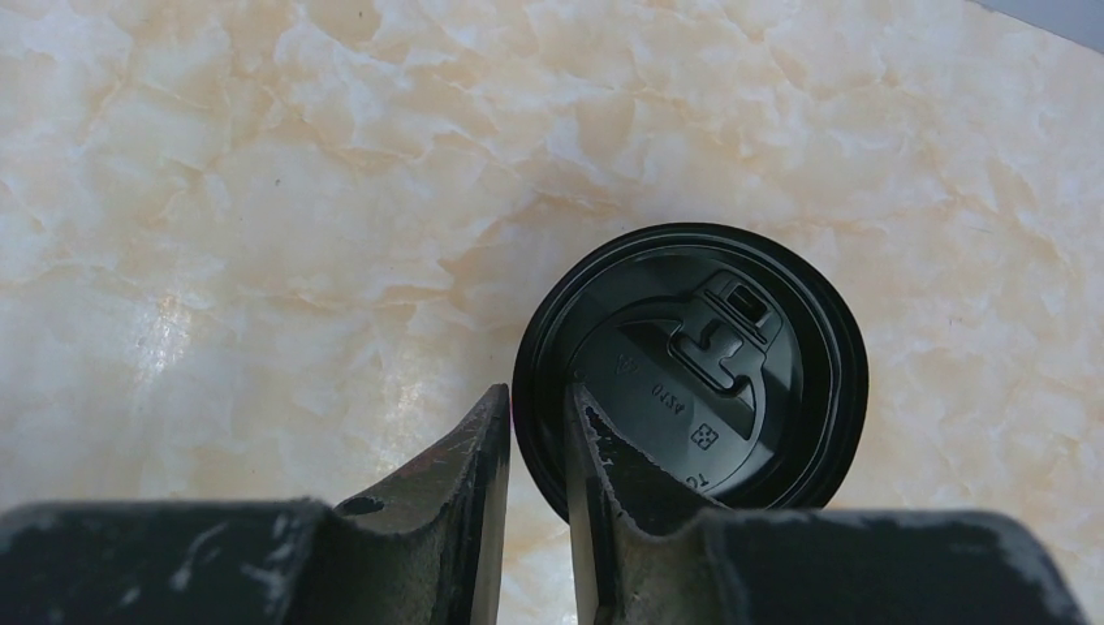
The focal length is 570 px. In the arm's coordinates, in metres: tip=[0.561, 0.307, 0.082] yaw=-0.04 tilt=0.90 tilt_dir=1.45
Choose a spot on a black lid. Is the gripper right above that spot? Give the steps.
Black lid: at (699, 326)
Where the gripper would land: (533, 389)
Gap right in the picture ≈ 0.047 m
Gap up in the picture ≈ 0.018 m
Picture right, in the arm's axes = (cos(yaw), sin(yaw)) = (cos(-0.04), sin(-0.04)) = (0.999, -0.040)
Picture up, in the arm's axes = (-sin(yaw), cos(yaw)) = (0.040, 0.999)
Move = gap right × picture right + gap up × picture up = 0.047 × (0.999, -0.040) + 0.018 × (0.040, 0.999) = (0.048, 0.016) m
Goal = tip + move = (0.561, 0.307) + (0.048, 0.016) = (0.609, 0.323) m
Length of the move = √(0.048² + 0.016²) = 0.051 m
Lined up (within 0.02 m)? 0.051 ≥ 0.02, so no
